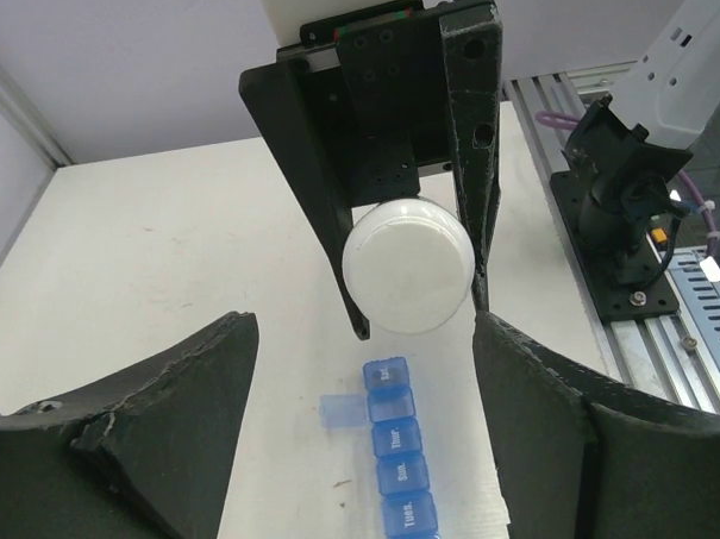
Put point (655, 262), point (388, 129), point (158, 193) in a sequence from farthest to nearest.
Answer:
point (158, 193) → point (655, 262) → point (388, 129)

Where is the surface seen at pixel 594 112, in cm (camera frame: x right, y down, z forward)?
(19.7, -13.2, 38.8)

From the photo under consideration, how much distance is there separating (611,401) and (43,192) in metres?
0.842

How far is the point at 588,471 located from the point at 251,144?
0.673 meters

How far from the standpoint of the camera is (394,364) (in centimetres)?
41.2

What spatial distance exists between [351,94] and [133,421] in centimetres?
15.8

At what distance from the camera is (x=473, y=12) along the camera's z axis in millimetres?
164

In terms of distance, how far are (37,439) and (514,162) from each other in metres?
0.584

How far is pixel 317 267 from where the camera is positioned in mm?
523

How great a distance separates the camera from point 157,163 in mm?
691

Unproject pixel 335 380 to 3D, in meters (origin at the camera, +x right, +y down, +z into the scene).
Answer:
(-0.023, 0.104, 0.439)

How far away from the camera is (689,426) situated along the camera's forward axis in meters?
0.061

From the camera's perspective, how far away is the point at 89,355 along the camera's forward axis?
1.647ft

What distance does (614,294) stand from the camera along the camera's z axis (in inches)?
17.22

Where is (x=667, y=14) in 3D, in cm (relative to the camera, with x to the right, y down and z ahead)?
(40.6, -33.7, 60.7)

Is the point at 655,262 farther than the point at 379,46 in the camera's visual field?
Yes

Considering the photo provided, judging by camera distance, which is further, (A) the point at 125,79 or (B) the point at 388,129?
(A) the point at 125,79

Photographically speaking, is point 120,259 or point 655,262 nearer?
point 655,262

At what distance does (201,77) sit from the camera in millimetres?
666

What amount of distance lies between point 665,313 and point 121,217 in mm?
648

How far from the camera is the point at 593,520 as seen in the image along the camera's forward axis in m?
0.072

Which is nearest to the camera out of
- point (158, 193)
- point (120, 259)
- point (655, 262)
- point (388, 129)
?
point (388, 129)

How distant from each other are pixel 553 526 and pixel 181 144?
78.5 centimetres
